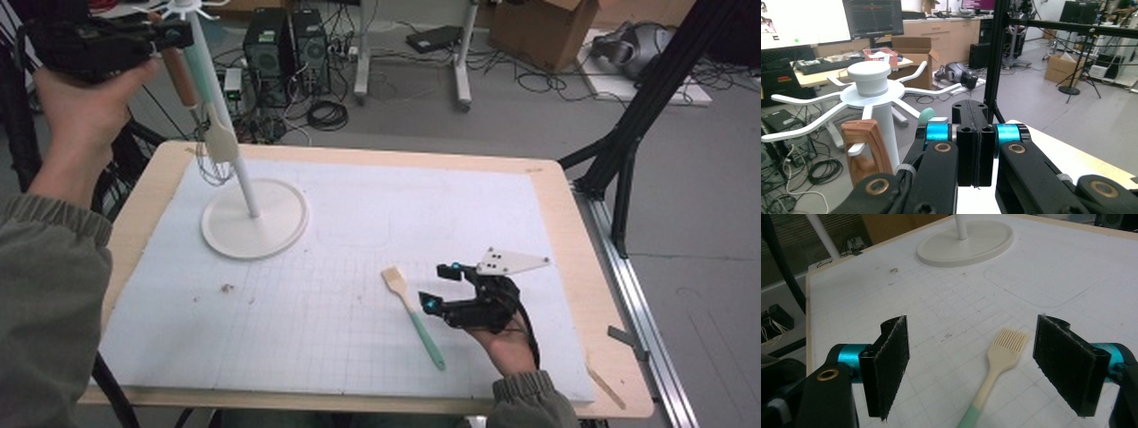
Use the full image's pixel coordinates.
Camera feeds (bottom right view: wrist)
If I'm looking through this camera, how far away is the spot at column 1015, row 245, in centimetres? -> Estimated at 39.5 centimetres.
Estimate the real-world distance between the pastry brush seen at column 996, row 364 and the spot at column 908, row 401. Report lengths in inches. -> That's roughly 3.6 inches.
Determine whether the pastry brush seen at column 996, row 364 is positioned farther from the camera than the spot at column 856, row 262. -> No.
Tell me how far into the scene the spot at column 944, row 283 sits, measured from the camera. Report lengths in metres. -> It's about 0.343 metres away.
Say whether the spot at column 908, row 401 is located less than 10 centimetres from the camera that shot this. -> No.
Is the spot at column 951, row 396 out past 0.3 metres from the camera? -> No.
